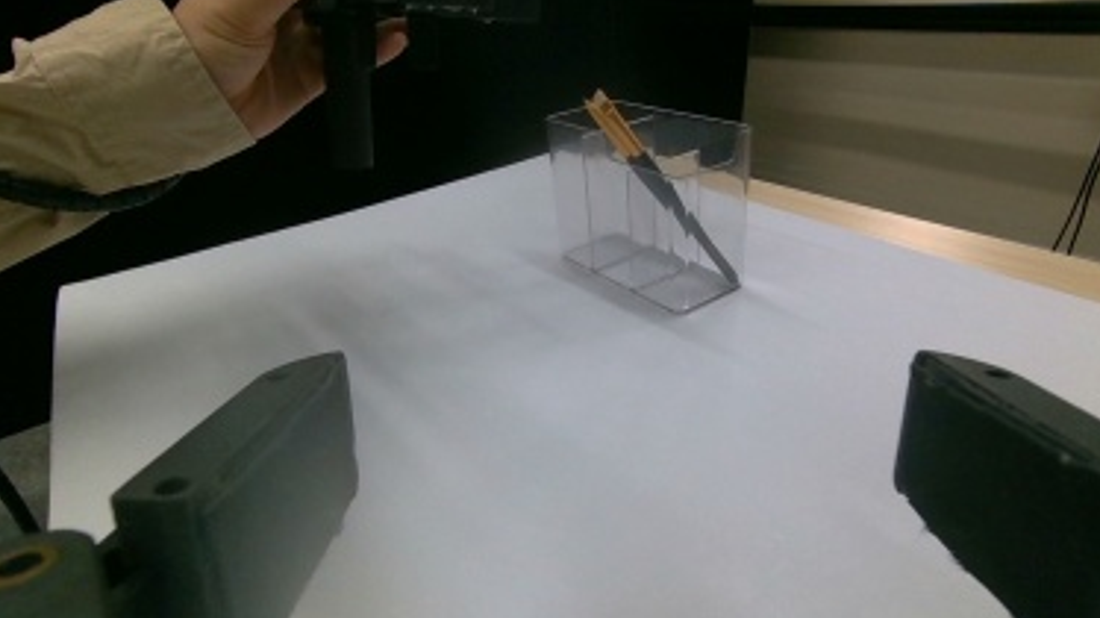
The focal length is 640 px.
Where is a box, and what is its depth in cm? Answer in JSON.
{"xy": [648, 210], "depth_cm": 36.6}
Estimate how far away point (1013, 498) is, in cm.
7.2
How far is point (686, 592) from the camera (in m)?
0.22
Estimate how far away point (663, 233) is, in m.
0.36
